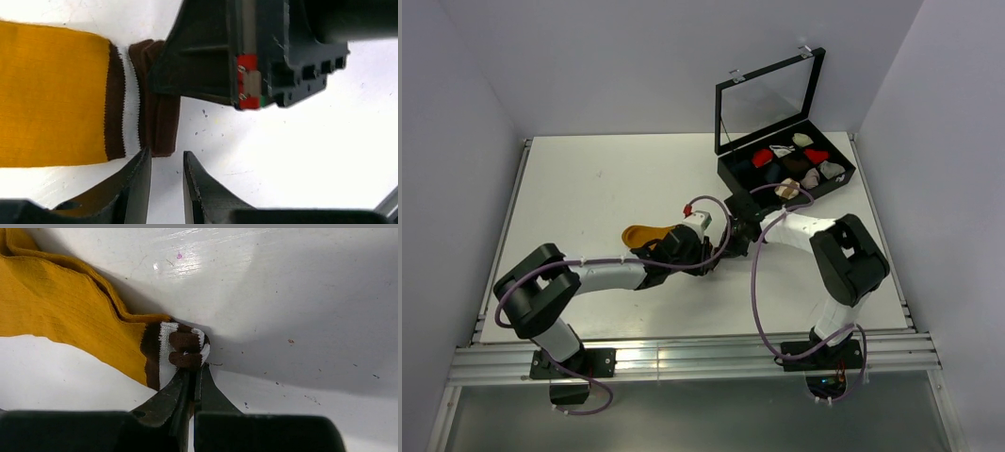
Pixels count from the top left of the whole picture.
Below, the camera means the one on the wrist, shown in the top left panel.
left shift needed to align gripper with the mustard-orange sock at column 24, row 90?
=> yes
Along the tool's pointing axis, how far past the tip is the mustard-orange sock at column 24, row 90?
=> around 3.1 centimeters
